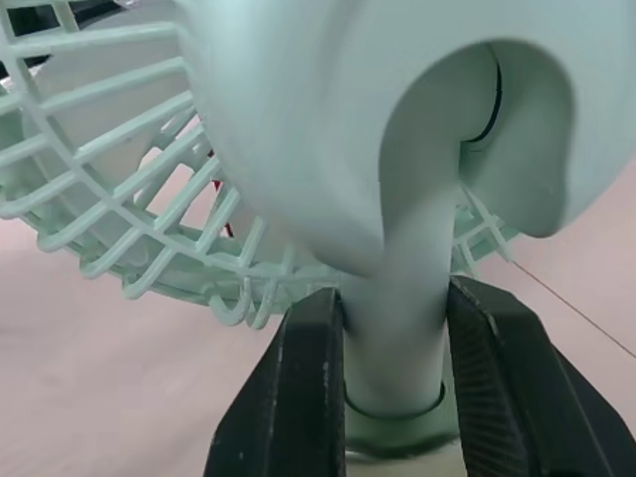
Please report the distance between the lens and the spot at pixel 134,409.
Roughly 24 cm from the viewpoint.
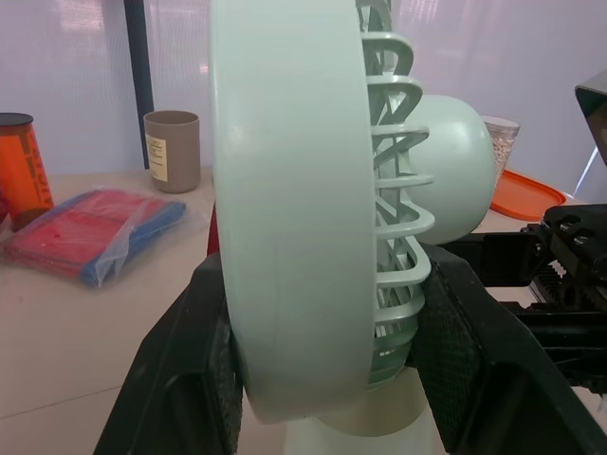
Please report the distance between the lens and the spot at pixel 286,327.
Roughly 6 cm from the viewpoint.
